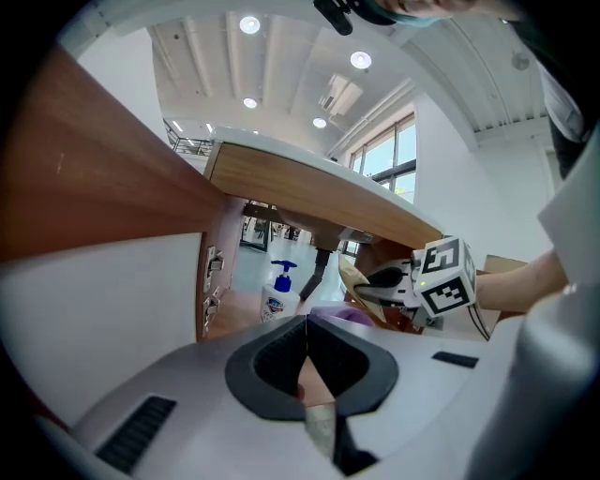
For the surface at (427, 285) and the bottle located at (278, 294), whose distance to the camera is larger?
bottle located at (278, 294)
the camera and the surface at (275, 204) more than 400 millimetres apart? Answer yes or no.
no
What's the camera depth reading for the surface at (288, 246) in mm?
3429
